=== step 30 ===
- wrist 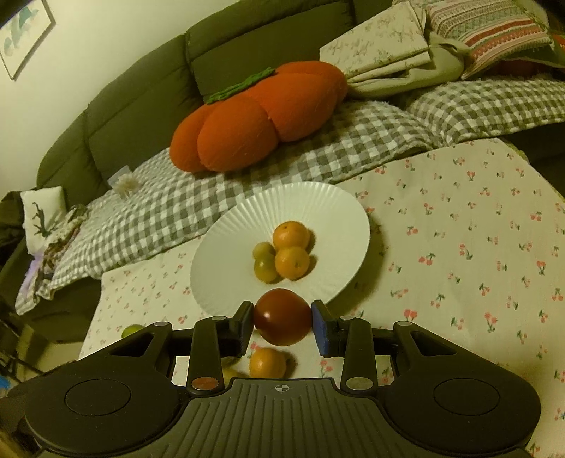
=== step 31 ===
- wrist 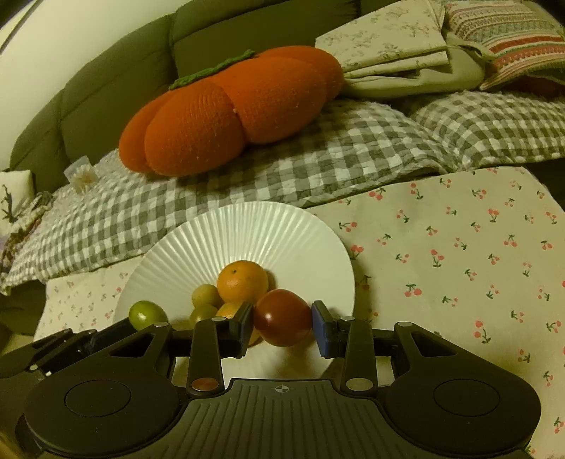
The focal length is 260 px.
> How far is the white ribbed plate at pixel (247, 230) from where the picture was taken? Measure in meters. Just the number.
0.248
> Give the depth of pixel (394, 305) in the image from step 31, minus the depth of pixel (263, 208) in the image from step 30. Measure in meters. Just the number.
-0.165
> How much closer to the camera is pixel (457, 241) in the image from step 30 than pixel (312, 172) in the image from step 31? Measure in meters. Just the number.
0.052
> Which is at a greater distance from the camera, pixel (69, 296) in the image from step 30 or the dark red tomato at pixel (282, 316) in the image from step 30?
pixel (69, 296) in the image from step 30
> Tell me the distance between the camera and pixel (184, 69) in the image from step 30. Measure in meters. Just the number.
0.726
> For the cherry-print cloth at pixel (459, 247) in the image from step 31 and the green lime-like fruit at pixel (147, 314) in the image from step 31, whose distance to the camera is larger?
cherry-print cloth
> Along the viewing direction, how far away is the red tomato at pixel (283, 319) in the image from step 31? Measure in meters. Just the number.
0.128
